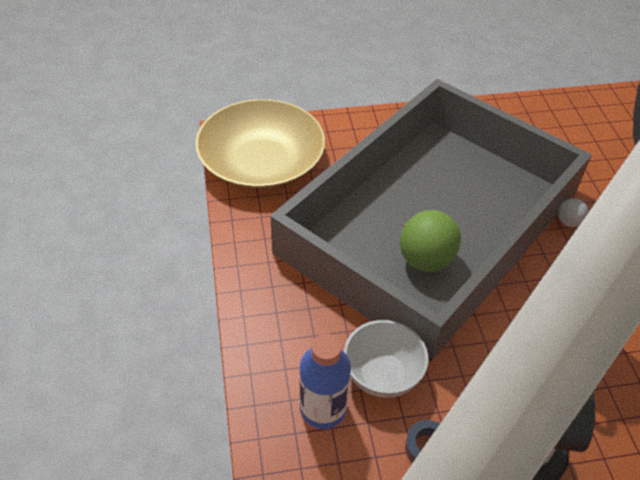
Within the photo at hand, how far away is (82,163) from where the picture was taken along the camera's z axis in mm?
2162

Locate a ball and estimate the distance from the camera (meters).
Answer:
[572,212], 0.997 meters

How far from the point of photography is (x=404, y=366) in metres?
0.86

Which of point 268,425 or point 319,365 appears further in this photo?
point 268,425

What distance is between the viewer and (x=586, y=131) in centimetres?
116.0

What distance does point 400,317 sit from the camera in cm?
86.3

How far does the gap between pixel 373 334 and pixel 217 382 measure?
903 millimetres

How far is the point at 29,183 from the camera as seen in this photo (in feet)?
6.90

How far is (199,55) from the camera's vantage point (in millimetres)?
2525

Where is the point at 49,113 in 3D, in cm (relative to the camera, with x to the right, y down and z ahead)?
(-85.9, -40.2, 230.7)

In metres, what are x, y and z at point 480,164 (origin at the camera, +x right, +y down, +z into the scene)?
(0.243, -0.114, 1.100)

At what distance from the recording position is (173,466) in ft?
5.12

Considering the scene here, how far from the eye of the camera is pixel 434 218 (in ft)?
3.01

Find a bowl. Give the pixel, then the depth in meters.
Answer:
[386, 358], 0.873 meters

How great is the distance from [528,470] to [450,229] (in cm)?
56.0

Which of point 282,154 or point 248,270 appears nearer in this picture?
point 248,270

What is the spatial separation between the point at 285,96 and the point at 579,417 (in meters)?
1.86

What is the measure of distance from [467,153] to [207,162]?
0.40 meters

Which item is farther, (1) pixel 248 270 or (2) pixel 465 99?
(2) pixel 465 99
